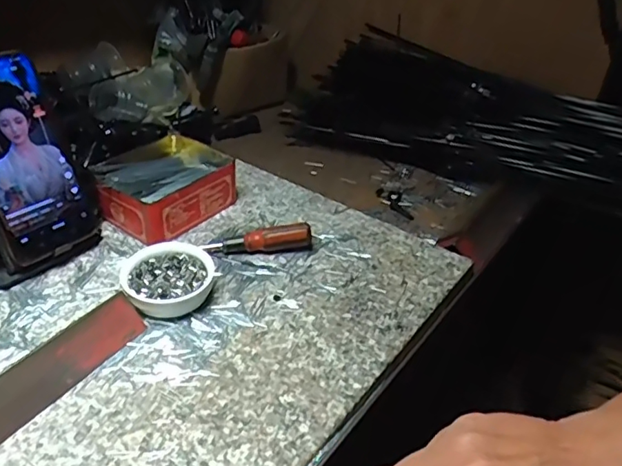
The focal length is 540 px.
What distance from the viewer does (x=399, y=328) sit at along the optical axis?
1.416 ft

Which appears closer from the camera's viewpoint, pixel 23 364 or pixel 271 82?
pixel 23 364

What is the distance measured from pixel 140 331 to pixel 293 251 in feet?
0.520

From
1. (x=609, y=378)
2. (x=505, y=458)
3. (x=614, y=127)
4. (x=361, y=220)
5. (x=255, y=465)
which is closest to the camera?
(x=505, y=458)

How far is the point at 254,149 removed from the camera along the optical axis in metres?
0.746

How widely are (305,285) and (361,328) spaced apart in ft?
0.215

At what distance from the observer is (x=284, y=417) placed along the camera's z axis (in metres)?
0.357

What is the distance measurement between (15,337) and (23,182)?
5.03 inches

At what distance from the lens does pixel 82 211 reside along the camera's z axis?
0.473 m

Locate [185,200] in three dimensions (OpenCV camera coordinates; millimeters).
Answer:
(-120, -31, 502)

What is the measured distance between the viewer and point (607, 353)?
3.577ft

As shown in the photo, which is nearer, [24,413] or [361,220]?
[24,413]

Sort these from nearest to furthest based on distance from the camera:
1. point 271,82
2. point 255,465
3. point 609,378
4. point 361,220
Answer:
point 255,465 → point 361,220 → point 271,82 → point 609,378

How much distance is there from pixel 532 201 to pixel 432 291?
8.41 inches

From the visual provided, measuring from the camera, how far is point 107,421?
0.344 m

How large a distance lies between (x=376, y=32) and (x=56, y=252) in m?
0.579

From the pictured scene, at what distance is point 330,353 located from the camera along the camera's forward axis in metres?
0.404

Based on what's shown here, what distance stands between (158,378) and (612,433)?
272 mm

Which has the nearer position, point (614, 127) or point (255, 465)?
point (255, 465)

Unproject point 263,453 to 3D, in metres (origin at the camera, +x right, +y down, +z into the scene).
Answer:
(-0.029, 0.136, 0.335)

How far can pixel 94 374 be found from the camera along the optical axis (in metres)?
0.374

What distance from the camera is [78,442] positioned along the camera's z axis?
33.1 cm

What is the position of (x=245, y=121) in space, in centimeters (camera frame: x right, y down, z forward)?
(-9.8, -16.7, 79.2)
